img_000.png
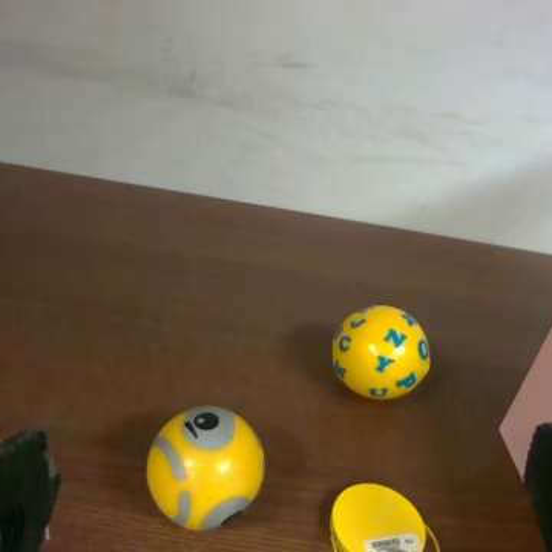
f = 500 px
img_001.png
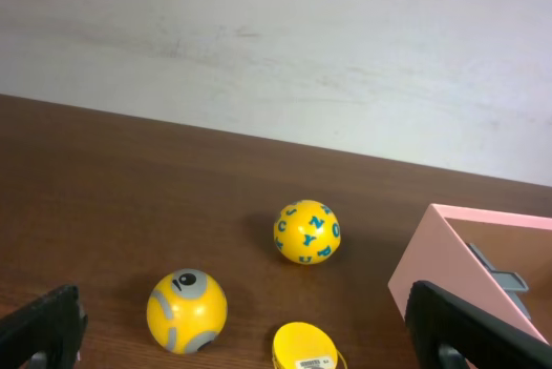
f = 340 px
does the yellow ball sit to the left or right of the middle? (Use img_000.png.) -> Right
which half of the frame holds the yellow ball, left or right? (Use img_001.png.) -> Left
